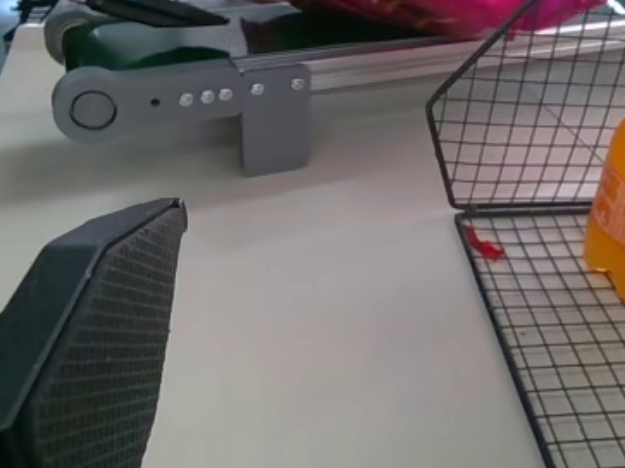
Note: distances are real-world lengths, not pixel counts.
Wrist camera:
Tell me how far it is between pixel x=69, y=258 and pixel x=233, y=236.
Approximately 29.7 centimeters
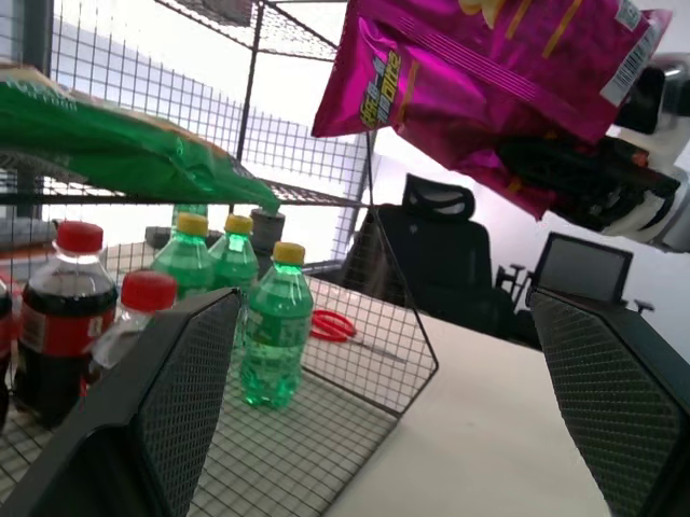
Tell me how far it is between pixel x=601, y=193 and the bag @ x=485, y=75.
Approximately 11.1 centimeters
